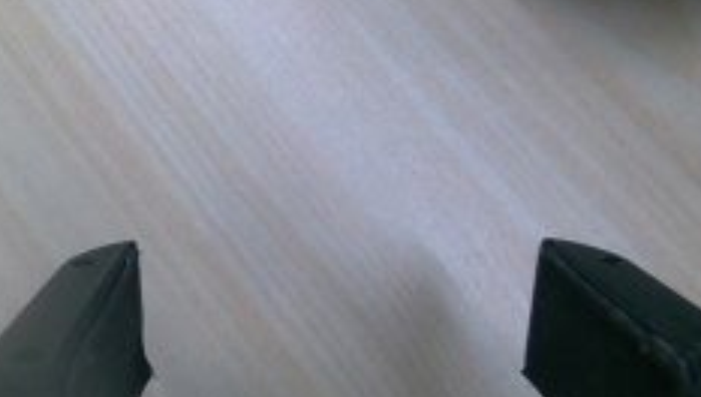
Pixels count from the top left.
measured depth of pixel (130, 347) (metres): 0.093
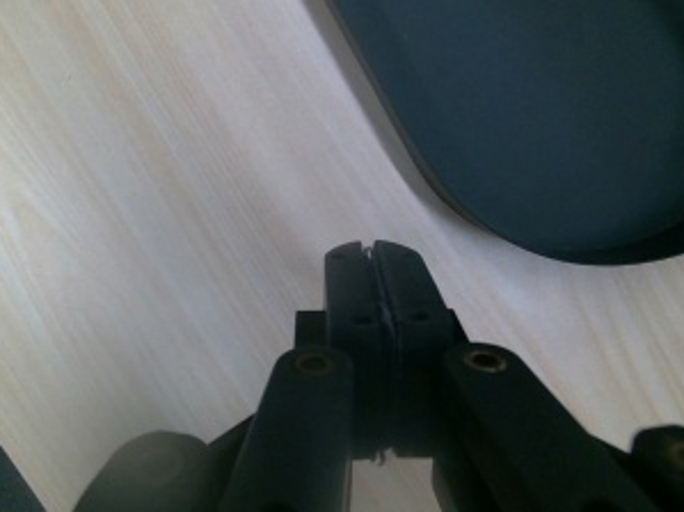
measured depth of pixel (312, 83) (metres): 0.200
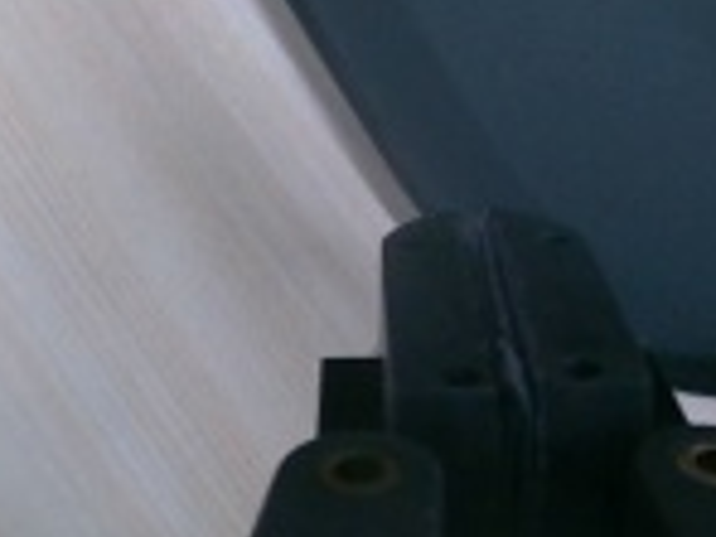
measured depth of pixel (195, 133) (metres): 0.217
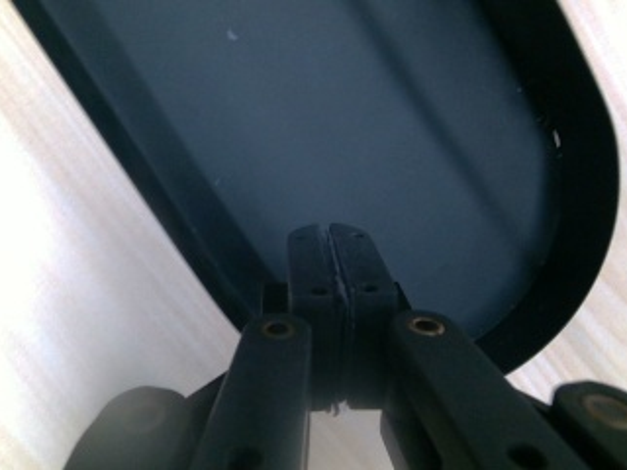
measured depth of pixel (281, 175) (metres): 0.175
